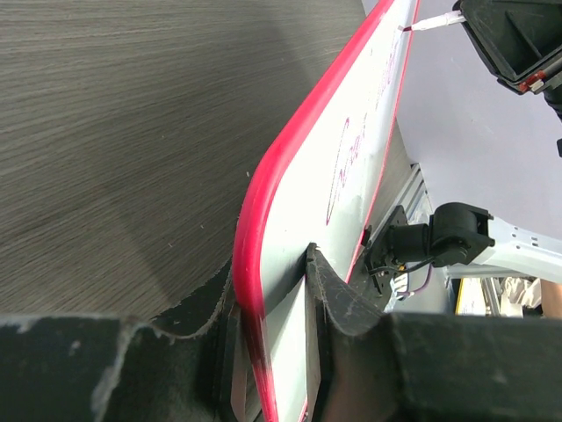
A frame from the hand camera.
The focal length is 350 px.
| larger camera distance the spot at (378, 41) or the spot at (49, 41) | the spot at (49, 41) |
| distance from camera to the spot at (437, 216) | 526 mm |
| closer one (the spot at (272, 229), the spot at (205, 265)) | the spot at (272, 229) |
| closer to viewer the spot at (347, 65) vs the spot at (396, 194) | the spot at (347, 65) |
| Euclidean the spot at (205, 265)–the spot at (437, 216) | 389 mm |
